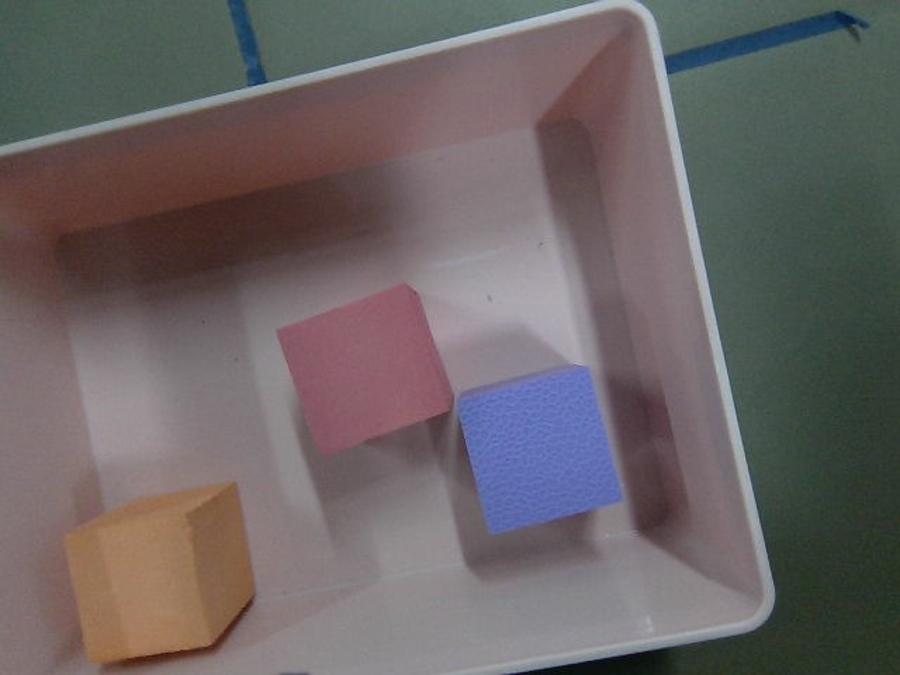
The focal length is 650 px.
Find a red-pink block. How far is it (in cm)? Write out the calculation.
Pixel: (363, 359)
Edges: (298, 393), (434, 345)
Size in the image = √((434 − 298)² + (393 − 345)²) = 144 px
Real size ≈ 6.5 cm
Depth = focal length × real size ÷ size in the image = 650 × 6.5 ÷ 144 = 29.3 cm
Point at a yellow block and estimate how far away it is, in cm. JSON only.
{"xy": [161, 573], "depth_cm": 30.0}
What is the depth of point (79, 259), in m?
0.362
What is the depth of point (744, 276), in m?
0.343
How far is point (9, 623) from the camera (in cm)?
29.4
